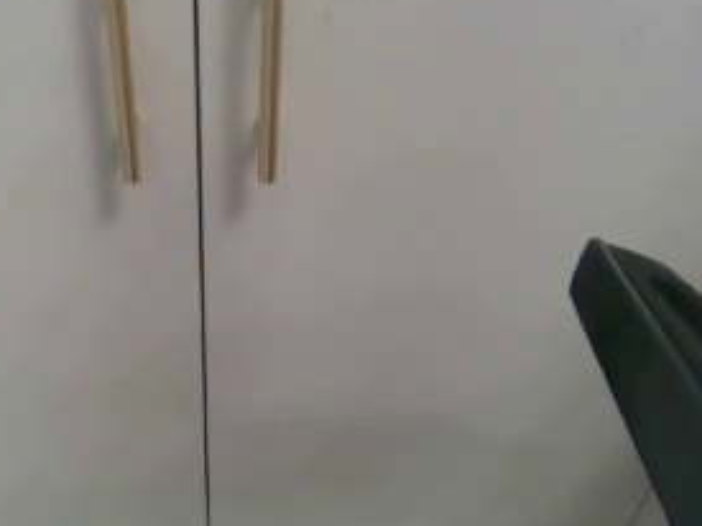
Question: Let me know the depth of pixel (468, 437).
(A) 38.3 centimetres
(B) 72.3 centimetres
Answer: (B)

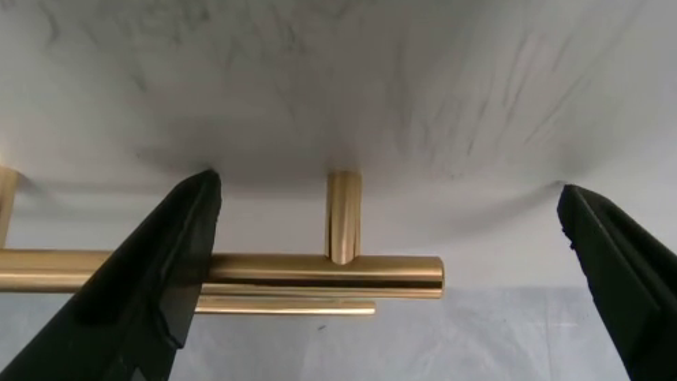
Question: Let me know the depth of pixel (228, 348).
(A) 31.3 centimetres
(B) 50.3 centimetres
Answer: (B)

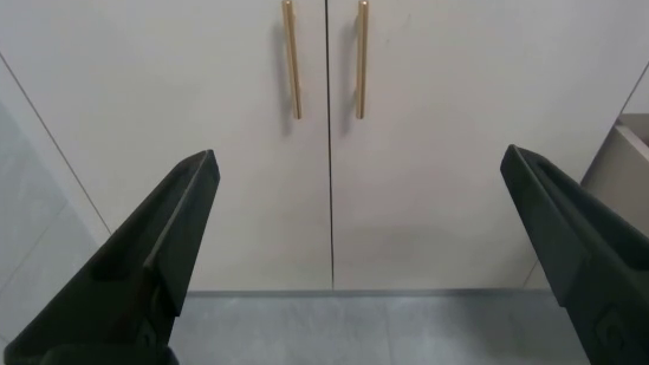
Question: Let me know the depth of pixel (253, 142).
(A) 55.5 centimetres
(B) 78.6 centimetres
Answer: (A)

